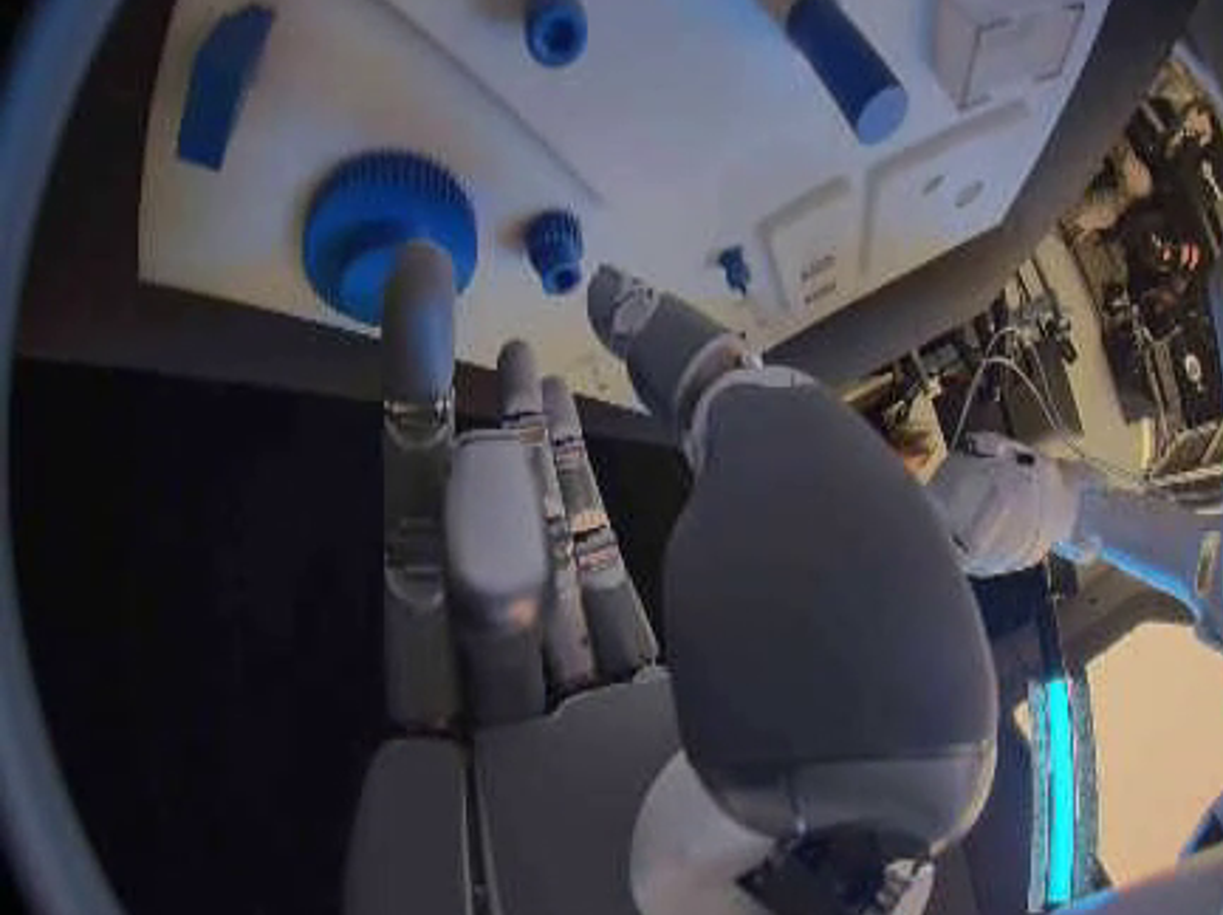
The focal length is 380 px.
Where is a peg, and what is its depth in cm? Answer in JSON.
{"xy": [552, 247], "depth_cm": 13.0}
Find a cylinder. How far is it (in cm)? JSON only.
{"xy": [848, 63], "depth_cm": 7.1}
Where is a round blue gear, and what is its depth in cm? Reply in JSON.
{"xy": [391, 230], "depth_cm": 9.1}
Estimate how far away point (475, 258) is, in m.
0.123
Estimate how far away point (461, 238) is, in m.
0.113
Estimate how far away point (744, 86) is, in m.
0.100
